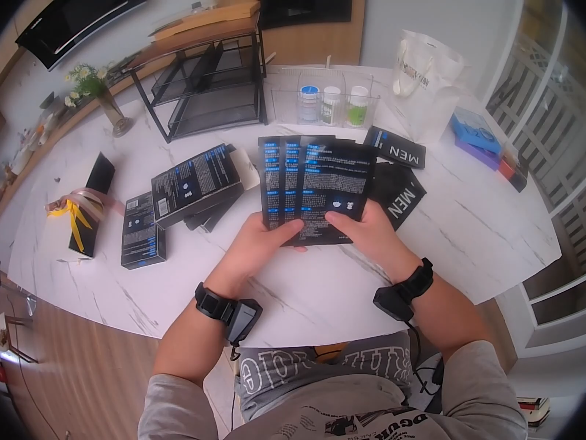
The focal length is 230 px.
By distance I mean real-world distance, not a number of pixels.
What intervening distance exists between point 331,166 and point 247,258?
0.539ft

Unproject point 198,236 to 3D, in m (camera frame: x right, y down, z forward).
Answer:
(-0.188, 0.034, 0.419)

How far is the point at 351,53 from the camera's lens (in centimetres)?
142.4

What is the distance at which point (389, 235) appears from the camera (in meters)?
0.30

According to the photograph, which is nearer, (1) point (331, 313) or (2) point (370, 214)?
(2) point (370, 214)

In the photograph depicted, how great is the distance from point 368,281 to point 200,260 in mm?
309

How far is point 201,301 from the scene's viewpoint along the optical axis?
291mm

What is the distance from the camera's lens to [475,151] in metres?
0.48

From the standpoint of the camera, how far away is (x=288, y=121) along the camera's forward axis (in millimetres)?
555

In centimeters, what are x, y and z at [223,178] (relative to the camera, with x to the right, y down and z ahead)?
(-11.5, -6.8, 35.9)

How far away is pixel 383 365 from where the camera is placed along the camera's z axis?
455 millimetres

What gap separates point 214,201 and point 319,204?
180mm

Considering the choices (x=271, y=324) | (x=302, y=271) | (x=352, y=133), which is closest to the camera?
(x=271, y=324)

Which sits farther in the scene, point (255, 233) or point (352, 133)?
point (352, 133)

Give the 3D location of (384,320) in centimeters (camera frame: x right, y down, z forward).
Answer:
(15.4, 17.0, 33.2)

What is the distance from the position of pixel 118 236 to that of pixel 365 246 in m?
0.54

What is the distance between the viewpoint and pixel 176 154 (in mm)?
533

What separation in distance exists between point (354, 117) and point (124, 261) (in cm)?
63.5

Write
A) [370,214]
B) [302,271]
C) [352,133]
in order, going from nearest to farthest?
[370,214] < [302,271] < [352,133]

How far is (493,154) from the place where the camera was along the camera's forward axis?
47.1 cm

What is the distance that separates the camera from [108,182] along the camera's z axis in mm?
503

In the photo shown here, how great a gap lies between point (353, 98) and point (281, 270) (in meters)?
0.42

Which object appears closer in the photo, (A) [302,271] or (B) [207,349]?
(B) [207,349]
